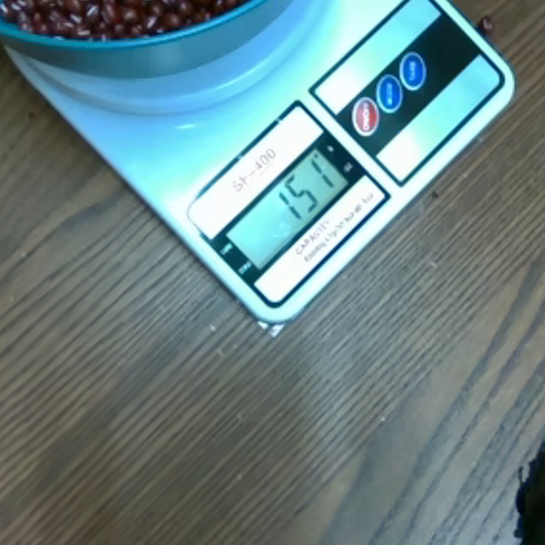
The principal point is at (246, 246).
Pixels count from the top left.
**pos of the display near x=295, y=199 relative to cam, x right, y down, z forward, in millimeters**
[20, -19, 254]

